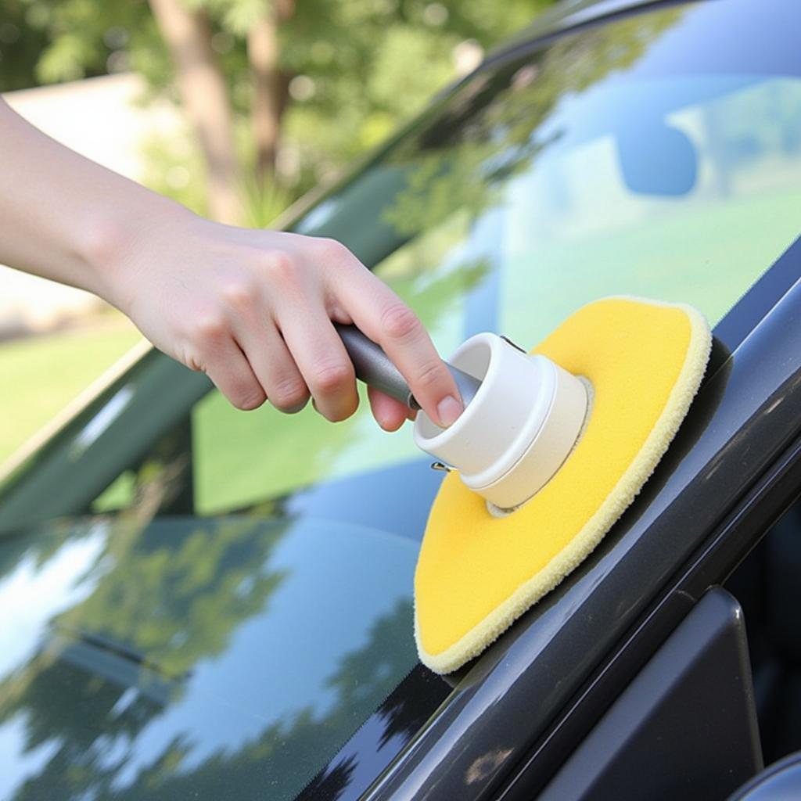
What's the camera depth reading for the windshield cleaning tool at (562, 499)? Answer in a sentence.
Looking through the camera, the windshield cleaning tool at (562, 499) is about 76.9cm away.

What's the camera depth reading for the white plastic hub? Answer in a sentence.
Looking through the camera, the white plastic hub is about 76.9cm away.

I'm curious how wide the white plastic hub is. Answer in a sentence.
Measured across, the white plastic hub comes to 7.0cm.

